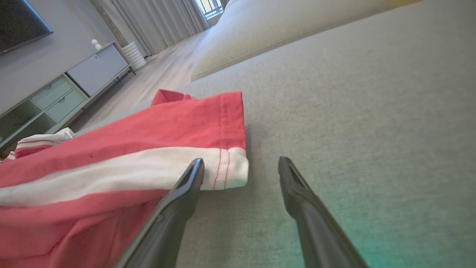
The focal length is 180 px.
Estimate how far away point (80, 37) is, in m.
2.366
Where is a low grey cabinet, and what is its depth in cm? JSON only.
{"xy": [56, 93], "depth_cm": 169.6}
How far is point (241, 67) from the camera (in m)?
0.288
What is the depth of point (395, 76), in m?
0.146
